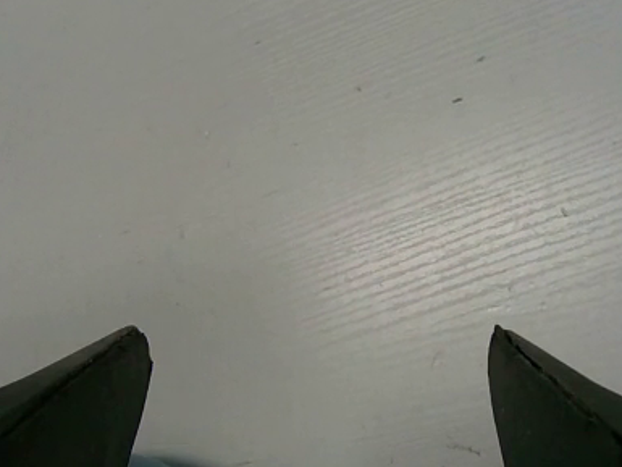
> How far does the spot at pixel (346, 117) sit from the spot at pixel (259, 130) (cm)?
5.0
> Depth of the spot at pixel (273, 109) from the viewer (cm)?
34.2
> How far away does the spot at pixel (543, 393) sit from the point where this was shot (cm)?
10.6
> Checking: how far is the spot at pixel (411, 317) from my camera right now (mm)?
293
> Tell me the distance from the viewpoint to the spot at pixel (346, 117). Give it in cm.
32.3
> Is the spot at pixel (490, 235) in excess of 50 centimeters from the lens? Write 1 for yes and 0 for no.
0
